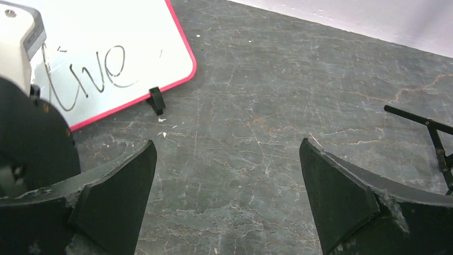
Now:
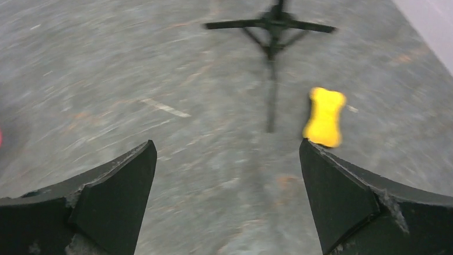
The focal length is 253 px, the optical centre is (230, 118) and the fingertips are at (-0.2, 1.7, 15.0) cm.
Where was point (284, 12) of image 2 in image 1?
out of view
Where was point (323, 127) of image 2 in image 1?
out of view
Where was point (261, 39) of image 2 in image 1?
[444, 146]
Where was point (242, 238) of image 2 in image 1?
out of view
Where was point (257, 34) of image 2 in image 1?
[444, 140]
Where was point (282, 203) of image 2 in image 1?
out of view
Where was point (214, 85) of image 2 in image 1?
[378, 160]
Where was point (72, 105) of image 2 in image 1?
[254, 109]
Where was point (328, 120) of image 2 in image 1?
out of view
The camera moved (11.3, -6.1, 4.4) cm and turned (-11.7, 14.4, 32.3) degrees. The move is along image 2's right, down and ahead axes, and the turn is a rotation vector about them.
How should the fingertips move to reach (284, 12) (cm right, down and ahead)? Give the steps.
Match in image 1: out of view, so can't triangulate
Depth by eye ≈ 26.9 cm
Right of the camera = (x − centre x) × depth / focal length = (284 − 230) × 26.9 / 253 = 5.7 cm
Down from the camera = (y − centre y) × depth / focal length = (12 − 118) × 26.9 / 253 = -11.3 cm
Offset = (right, down, depth) − fingertips = (5.7, -11.3, 26.9) − (-0.2, 1.7, 15.0) = (5.9, -13.0, 11.9) cm
Would closing now pinch that exact spot? no
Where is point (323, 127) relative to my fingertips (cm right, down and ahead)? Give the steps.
Match in image 1: out of view, so can't triangulate
Depth by eye ≈ 27.4 cm
Right of the camera = (x − centre x) × depth / focal length = (323 − 230) × 27.4 / 253 = 10.1 cm
Down from the camera = (y − centre y) × depth / focal length = (127 − 118) × 27.4 / 253 = 1.0 cm
Offset = (right, down, depth) − fingertips = (10.1, 1.0, 27.4) − (-0.2, 1.7, 15.0) = (10.3, -0.7, 12.4) cm
Would closing now pinch that exact spot? no
